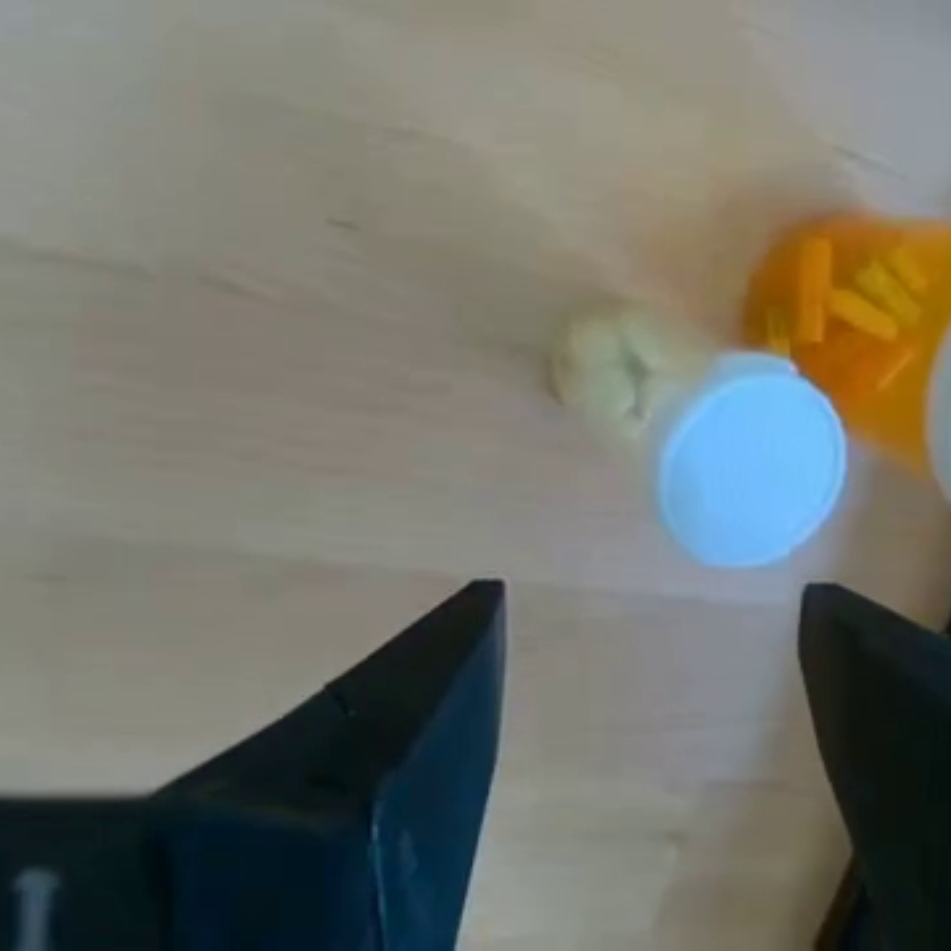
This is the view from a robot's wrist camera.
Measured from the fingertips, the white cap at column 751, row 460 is 2.5 cm away.
